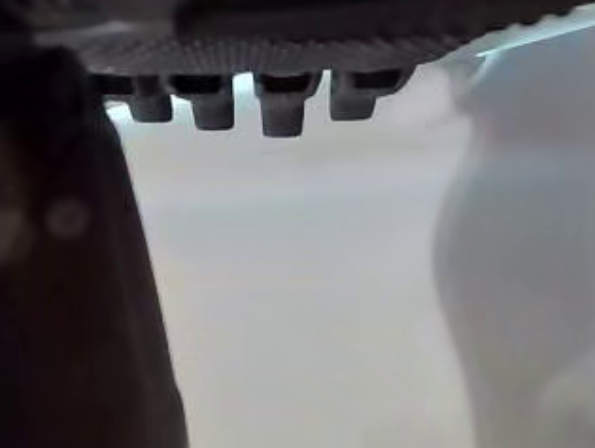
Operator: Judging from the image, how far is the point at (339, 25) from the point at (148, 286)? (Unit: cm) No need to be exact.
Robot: 4
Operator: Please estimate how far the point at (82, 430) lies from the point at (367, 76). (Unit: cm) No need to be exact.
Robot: 10
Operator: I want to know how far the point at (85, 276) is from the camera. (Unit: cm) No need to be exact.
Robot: 6
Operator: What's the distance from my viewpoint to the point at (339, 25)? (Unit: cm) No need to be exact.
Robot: 7
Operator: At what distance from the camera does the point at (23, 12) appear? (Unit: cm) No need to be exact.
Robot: 6
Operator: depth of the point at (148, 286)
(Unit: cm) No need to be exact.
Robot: 7
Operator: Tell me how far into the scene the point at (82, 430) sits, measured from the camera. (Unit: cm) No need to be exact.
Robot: 6
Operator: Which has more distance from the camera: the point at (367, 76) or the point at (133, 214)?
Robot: point at (367, 76)
